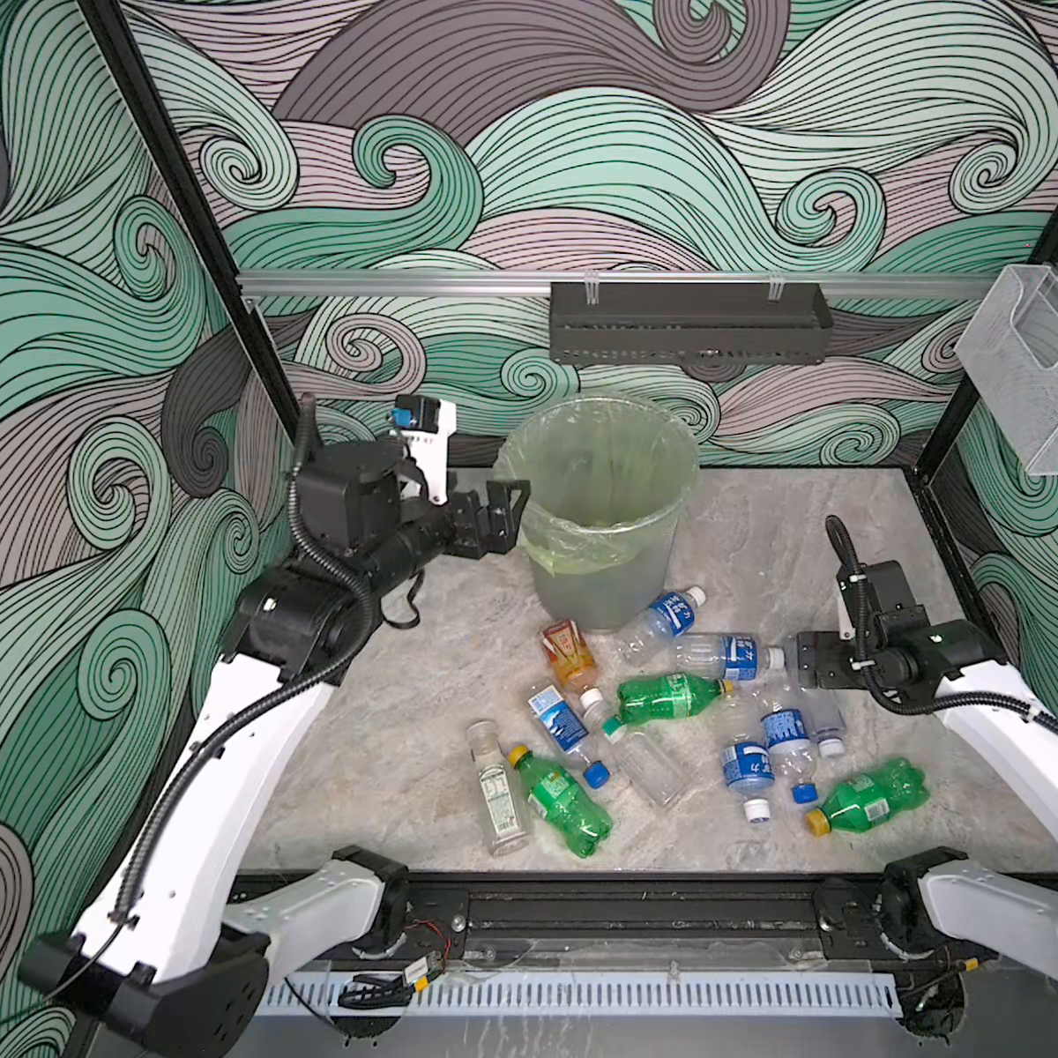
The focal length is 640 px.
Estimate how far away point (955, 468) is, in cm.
118.1
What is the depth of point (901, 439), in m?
1.235
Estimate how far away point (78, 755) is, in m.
0.705
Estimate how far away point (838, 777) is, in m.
0.861
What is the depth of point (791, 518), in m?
1.161
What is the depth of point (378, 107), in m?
0.806
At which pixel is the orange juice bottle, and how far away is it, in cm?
(562, 641), 93.4 cm
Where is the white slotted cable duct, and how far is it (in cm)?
(433, 994), 71.2 cm
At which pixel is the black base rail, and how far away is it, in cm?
(610, 919), 76.5 cm
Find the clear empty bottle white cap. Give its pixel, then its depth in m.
(647, 773), 0.865 m
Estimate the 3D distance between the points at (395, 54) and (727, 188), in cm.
44.7
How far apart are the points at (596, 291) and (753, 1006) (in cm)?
92.5
